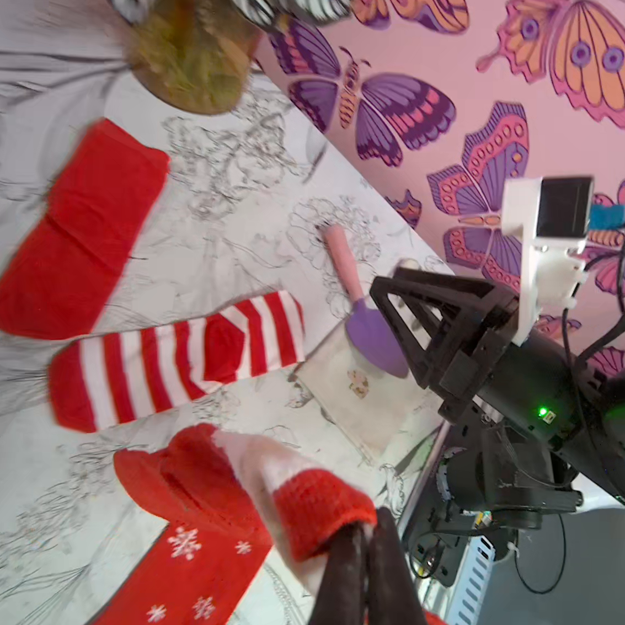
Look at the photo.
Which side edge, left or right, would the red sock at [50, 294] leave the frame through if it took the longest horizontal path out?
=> right
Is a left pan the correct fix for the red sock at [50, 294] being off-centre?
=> yes
